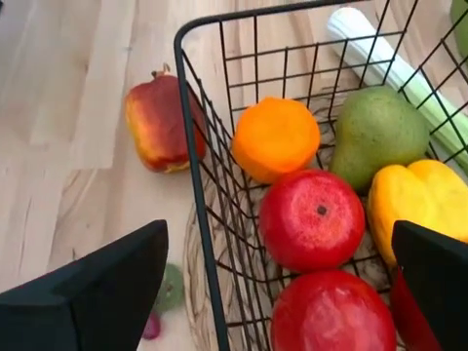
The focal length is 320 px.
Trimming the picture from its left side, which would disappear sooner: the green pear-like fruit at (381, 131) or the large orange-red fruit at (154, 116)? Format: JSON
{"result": "the large orange-red fruit"}
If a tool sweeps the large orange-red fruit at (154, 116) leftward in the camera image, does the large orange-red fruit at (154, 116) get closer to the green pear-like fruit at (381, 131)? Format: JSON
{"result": "no"}
